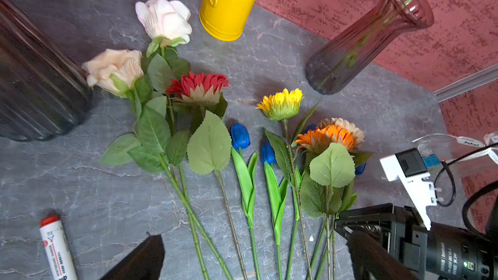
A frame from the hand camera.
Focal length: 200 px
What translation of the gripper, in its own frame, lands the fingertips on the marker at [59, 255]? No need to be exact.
Left: 8 in; down: 4 in; forward: 3 in
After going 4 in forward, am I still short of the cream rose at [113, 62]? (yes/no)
Yes
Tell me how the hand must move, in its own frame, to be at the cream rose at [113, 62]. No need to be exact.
Left: 7 in; up: 2 in; forward: 8 in
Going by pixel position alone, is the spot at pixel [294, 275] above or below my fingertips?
Below
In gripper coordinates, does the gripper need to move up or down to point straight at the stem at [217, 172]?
Down
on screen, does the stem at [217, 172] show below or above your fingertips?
Above
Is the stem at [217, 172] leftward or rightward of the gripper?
Left
